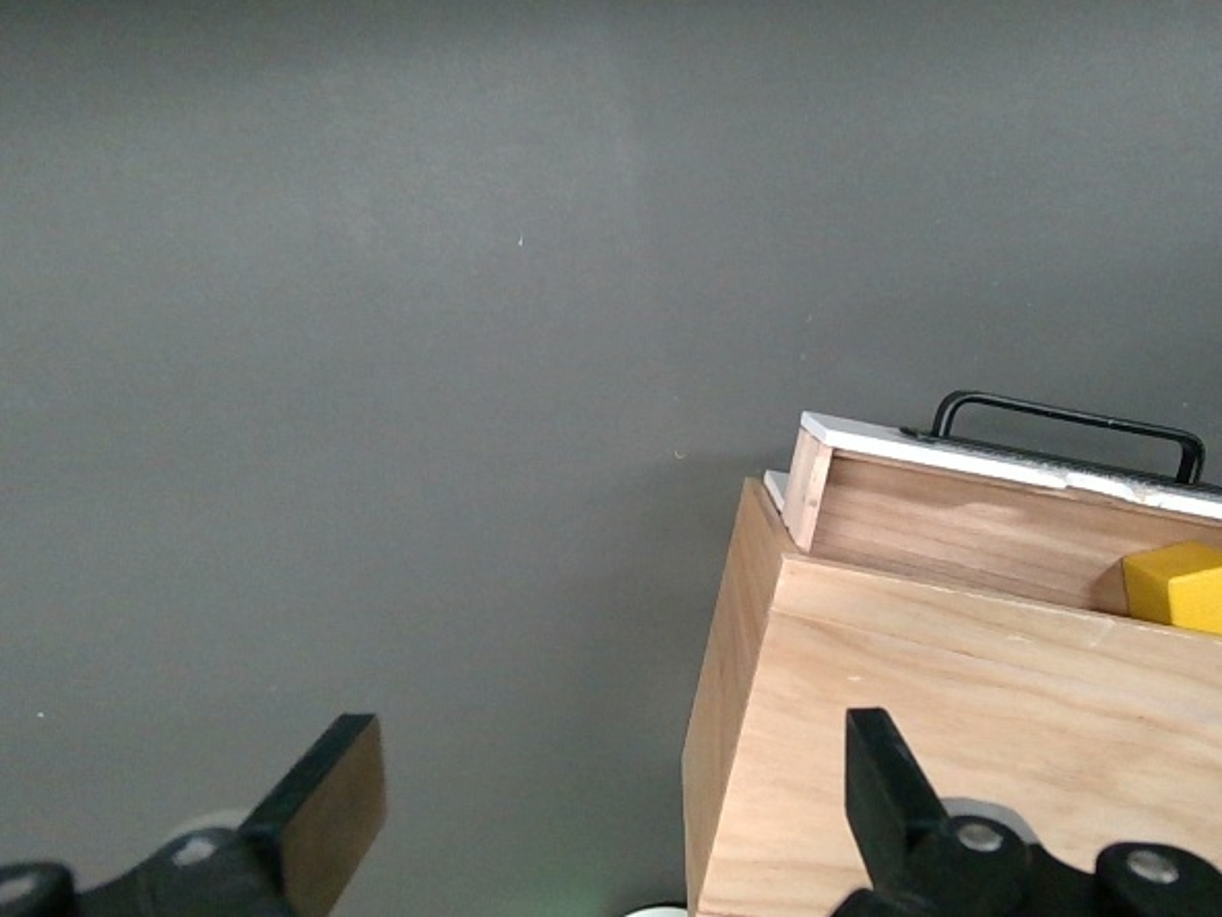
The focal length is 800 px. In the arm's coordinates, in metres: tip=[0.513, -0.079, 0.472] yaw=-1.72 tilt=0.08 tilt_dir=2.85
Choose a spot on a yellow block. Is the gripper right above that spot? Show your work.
Yellow block: at (1185, 585)
Spot straight below the gripper: (661, 437)
Error right in the image ≈ 0.316 m
Error up in the image ≈ -0.071 m
Image right, in the arm's axes = (cos(yaw), sin(yaw)) = (cos(-1.72), sin(-1.72)) = (-0.149, -0.989)
Image up, in the arm's axes = (-sin(yaw), cos(yaw)) = (0.989, -0.149)
Move = error right × image right + error up × image up = 0.316 × (-0.149, -0.989) + (-0.071) × (0.989, -0.149) = (-0.117, -0.302) m
New position = tip + move = (0.513, -0.079) + (-0.117, -0.302) = (0.396, -0.381) m
Distance to move = √((-0.117)² + (-0.302)²) = 0.324 m
Lined up (within 0.02 m)? 0.324 ≥ 0.02, so no
